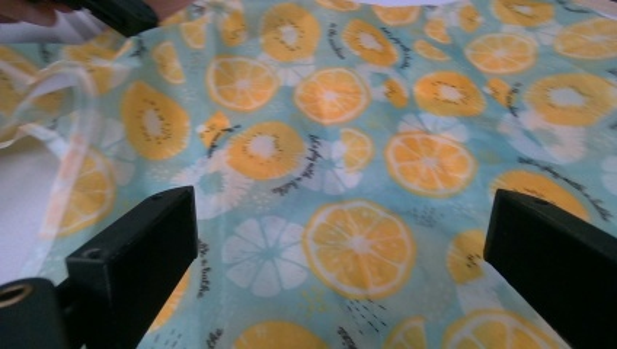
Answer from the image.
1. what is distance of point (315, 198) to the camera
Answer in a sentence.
Point (315, 198) lies at roughly 165mm from the camera.
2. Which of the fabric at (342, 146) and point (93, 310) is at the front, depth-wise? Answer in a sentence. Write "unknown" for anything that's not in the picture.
Between point (93, 310) and the fabric at (342, 146), the nearer to the camera turns out to be point (93, 310).
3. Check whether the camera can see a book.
no
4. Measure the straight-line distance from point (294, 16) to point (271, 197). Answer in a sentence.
In the real scene, point (294, 16) and point (271, 197) are separated by 160mm, point to point.
